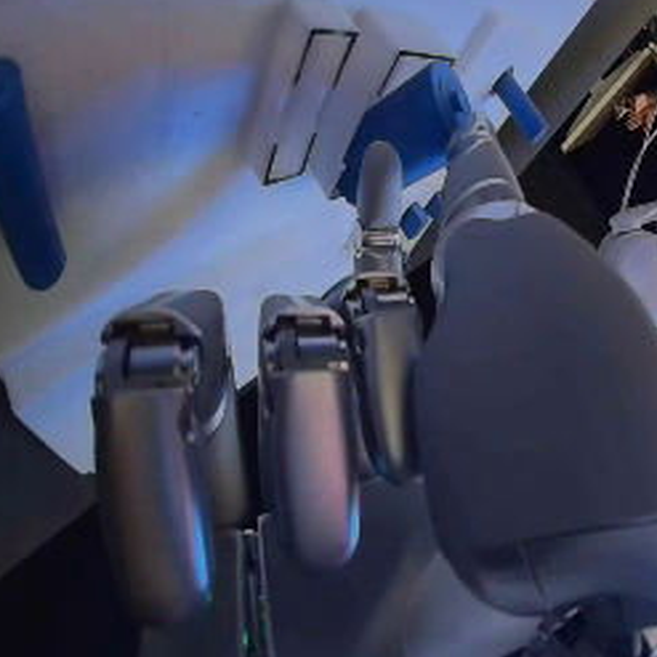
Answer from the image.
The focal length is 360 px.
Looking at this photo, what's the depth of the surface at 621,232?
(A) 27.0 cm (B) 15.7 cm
A
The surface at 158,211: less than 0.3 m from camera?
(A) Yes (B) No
A
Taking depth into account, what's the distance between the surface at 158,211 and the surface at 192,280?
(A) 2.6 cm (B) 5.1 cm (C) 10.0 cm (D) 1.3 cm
B
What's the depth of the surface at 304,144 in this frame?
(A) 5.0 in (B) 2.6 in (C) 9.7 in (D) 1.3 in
A
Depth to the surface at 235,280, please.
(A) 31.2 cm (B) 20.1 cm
B
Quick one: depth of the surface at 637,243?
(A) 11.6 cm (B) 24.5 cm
B
